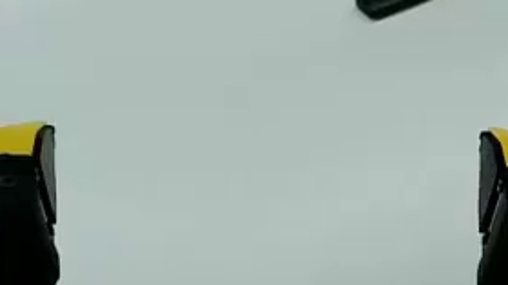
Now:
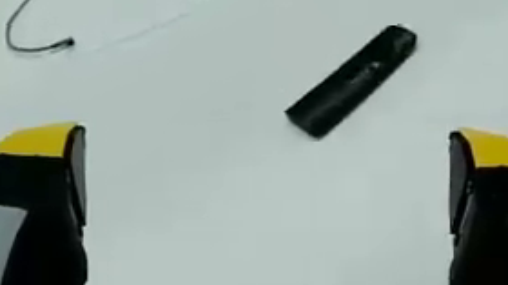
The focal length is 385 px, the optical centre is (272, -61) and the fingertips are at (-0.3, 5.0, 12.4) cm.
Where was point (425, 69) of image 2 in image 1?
[477, 0]
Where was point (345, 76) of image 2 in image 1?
out of view
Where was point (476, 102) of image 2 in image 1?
out of view
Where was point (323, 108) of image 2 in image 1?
[387, 3]
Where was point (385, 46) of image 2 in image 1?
out of view
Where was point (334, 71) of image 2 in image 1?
out of view
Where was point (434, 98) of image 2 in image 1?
[479, 25]
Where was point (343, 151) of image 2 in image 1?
[394, 34]
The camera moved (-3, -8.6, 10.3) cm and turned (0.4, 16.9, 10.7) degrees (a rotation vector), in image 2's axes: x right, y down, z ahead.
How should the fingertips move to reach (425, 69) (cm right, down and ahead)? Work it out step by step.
Match in image 1: (477, 0)
Lens distortion: too large to triangulate
Estimated depth ≈ 33.0 cm
Right of the camera ≈ 14.5 cm
Down from the camera ≈ 12.3 cm
Offset = (right, down, depth) − fingertips = (14.5, 12.3, 33.0) − (-0.3, 5.0, 12.4) = (14.8, 7.3, 20.6) cm
Is that point where the fingertips would close? no
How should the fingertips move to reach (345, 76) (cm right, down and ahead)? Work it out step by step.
Match in image 1: out of view, so can't triangulate
Estimated depth ≈ 33.2 cm
Right of the camera ≈ 6.7 cm
Down from the camera ≈ 12.5 cm
Offset = (right, down, depth) − fingertips = (6.7, 12.5, 33.2) − (-0.3, 5.0, 12.4) = (7.0, 7.5, 20.8) cm
Is that point where the fingertips would close? no
